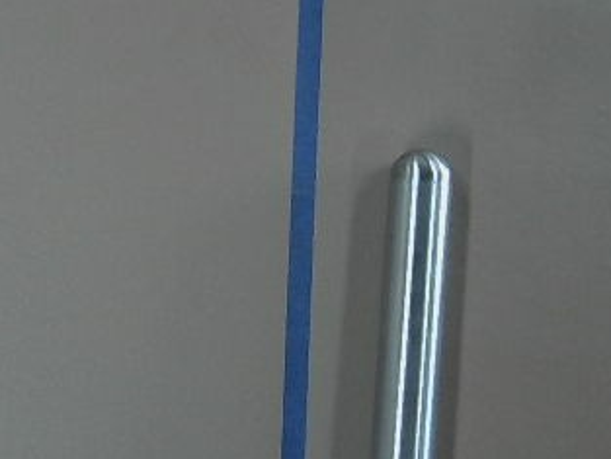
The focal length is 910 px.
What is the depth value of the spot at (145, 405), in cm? Roughly 37.2 cm
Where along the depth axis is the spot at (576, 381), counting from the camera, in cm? Roughly 39.0 cm
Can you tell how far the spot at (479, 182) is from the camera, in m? Roughly 0.377 m
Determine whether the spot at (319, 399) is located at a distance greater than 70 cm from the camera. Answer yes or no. No
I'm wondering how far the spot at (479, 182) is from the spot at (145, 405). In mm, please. Roughly 163 mm
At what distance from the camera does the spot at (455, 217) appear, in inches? Roughly 14.9 in
